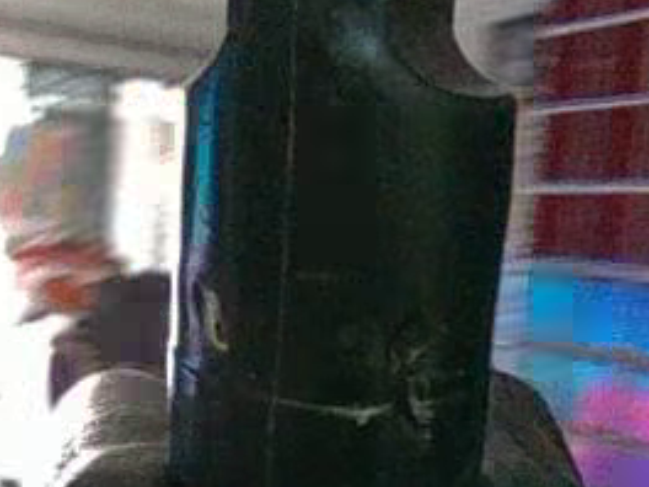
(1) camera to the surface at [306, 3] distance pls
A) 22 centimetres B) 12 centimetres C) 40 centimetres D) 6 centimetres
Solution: D) 6 centimetres
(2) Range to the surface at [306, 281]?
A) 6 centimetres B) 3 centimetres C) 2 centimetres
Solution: A) 6 centimetres
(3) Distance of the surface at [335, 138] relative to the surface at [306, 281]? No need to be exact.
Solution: 1 centimetre
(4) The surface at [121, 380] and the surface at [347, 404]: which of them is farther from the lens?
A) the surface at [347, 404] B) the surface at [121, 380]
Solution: B) the surface at [121, 380]
